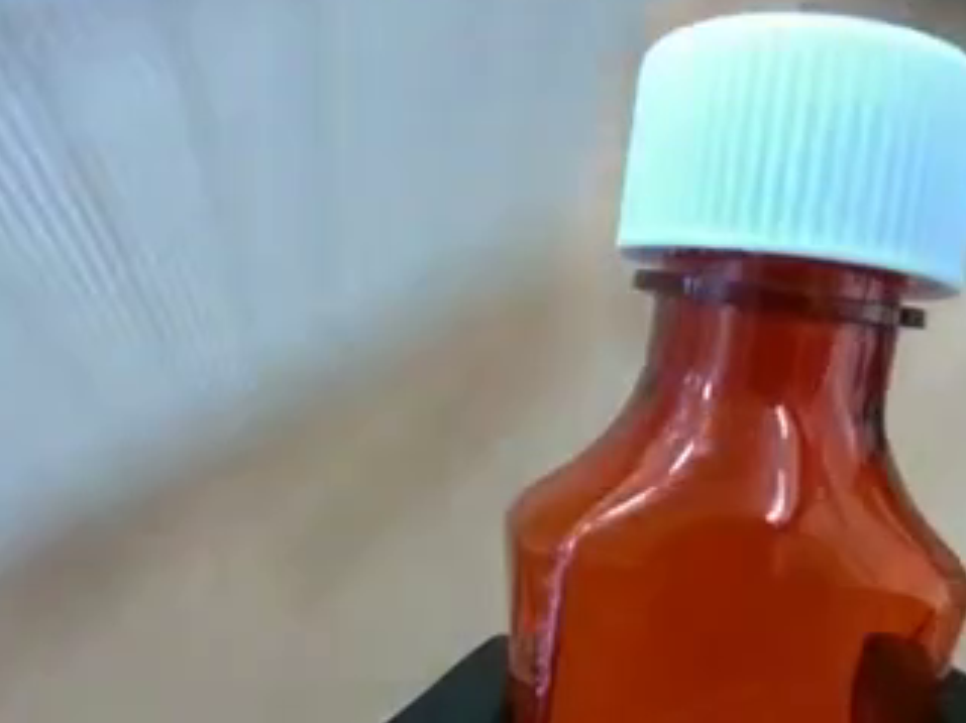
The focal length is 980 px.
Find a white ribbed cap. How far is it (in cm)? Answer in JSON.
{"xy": [807, 140], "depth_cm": 7.6}
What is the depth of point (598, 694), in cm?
8.1
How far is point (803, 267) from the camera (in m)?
0.078
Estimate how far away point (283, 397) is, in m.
0.371
